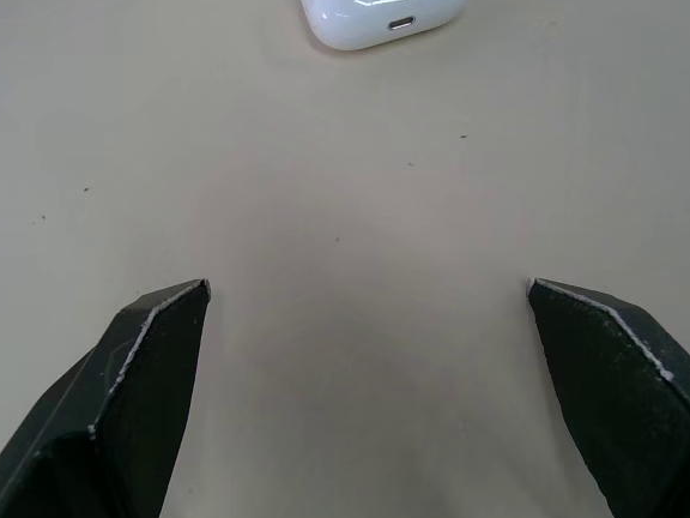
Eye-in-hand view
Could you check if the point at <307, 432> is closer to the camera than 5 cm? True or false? False.
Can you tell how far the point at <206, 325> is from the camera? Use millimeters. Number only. 105
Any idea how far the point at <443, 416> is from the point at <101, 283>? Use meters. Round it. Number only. 0.09
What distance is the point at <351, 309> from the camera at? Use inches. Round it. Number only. 4
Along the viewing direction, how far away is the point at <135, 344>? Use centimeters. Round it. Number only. 7
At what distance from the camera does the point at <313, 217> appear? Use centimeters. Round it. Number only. 12
